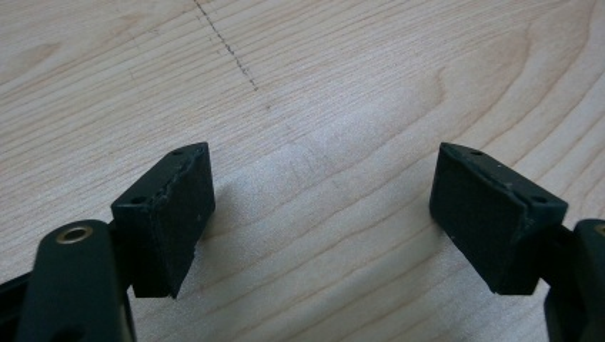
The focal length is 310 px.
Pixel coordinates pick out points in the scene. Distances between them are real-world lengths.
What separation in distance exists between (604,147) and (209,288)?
15.3cm

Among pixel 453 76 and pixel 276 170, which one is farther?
pixel 453 76

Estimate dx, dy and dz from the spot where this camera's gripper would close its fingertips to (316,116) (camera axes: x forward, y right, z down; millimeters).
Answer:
(14, 1, -17)

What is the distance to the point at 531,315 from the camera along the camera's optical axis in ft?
0.301

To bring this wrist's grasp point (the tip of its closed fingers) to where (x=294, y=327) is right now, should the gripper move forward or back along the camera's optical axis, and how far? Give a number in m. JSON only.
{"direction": "back", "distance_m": 0.017}

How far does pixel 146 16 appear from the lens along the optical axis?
0.142m

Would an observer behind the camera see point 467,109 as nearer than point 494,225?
No

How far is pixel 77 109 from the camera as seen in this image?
12.1cm

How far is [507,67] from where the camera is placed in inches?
5.28

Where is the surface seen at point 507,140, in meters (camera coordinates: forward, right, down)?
(0.119, 0.079, -0.012)

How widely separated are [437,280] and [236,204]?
69 millimetres

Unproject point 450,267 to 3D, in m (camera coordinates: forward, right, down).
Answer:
(0.098, 0.047, 0.031)

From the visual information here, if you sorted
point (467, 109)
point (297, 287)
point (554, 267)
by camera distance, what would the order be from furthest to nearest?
point (467, 109) > point (297, 287) > point (554, 267)

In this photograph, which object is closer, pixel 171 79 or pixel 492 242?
pixel 492 242

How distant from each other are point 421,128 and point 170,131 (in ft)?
0.316

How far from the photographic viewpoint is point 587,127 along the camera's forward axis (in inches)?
4.79

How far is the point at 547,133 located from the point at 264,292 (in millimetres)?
122

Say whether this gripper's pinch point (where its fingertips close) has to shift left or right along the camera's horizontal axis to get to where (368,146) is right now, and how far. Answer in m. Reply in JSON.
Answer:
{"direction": "right", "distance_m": 0.020}

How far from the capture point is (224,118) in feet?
0.394

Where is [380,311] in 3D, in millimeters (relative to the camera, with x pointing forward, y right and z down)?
(93, 23, 42)

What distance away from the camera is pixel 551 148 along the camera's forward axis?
0.117 metres

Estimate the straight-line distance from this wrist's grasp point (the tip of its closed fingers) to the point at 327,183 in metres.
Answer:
0.010

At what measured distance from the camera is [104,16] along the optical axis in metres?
0.141

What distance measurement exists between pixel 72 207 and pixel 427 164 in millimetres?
125

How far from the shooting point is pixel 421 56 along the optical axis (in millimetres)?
136

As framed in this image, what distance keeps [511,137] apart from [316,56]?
0.085m

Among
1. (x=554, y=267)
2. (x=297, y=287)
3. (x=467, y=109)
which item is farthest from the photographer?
(x=467, y=109)
